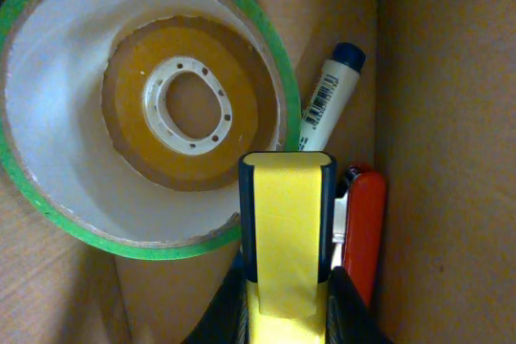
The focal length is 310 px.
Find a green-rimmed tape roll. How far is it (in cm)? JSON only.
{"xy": [154, 247], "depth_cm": 10.0}
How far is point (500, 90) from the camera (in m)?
0.068
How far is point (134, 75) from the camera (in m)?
0.116
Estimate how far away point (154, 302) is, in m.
0.159
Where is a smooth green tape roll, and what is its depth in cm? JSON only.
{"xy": [67, 225], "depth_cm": 9.4}
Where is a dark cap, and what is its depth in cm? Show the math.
Location: (348, 55)
Opposite edges: (335, 48), (363, 62)
Apparent size = sqrt((363 - 335)^2 + (62 - 48)^2) = 31 px
True size ≈ 1.3 cm
Distance = focal length * true size / apparent size = 310 * 1.3 / 31 = 13.0 cm
